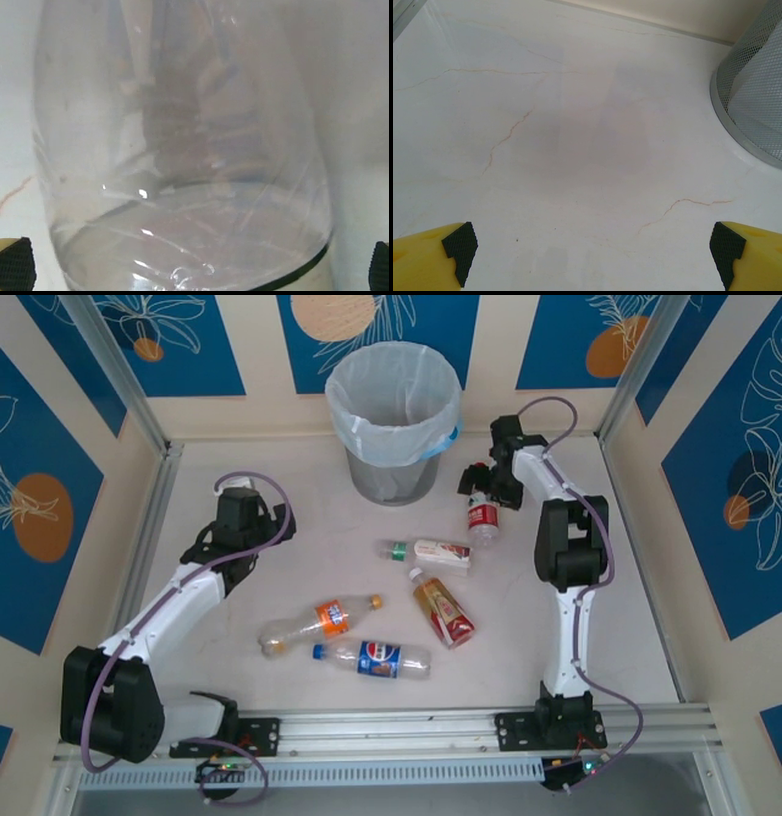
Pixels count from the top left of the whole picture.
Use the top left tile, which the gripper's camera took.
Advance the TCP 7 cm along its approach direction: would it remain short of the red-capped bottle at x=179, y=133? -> no
